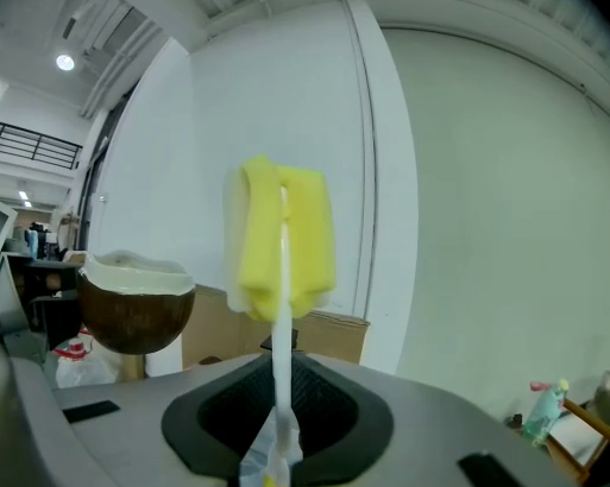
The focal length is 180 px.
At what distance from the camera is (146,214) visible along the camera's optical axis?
688 mm

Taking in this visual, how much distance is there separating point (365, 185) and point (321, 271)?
0.399 metres

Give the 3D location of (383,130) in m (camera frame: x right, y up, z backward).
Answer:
(0.207, 0.295, -0.418)

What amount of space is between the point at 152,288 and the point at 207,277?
0.492m

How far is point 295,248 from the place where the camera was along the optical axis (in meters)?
0.099

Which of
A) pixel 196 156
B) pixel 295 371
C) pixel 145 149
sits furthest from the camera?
pixel 145 149

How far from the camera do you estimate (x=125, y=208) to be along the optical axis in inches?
30.86

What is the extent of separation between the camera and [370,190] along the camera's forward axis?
42.7 centimetres

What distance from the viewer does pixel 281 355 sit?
0.092 m

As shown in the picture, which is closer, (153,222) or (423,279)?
(423,279)

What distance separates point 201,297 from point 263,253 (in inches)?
21.45

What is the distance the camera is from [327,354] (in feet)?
1.223

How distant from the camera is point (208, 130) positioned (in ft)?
2.107

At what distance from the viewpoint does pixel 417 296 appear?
1.542ft

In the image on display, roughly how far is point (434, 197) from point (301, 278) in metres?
0.605

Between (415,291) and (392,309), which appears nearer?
(392,309)

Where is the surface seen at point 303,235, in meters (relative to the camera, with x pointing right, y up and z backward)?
(-0.001, 0.004, -0.099)
